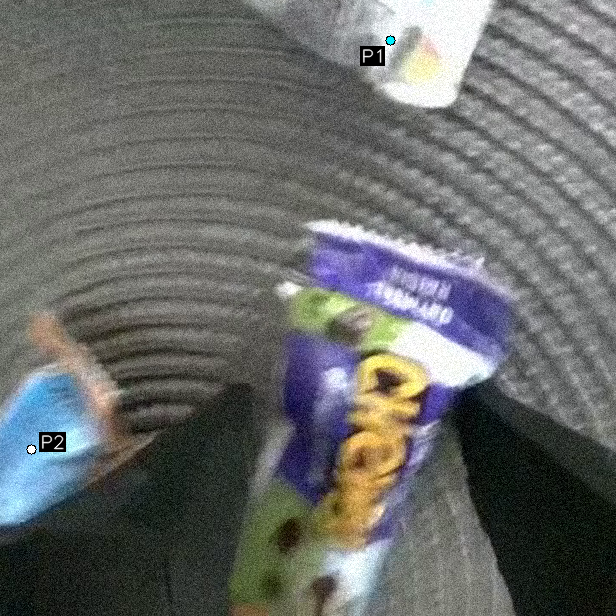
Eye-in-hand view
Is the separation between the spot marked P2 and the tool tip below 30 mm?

No.

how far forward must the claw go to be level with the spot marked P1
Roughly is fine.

9 mm.

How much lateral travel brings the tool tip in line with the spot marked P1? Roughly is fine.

Right: 4 mm.

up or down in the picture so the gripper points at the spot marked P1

Up.

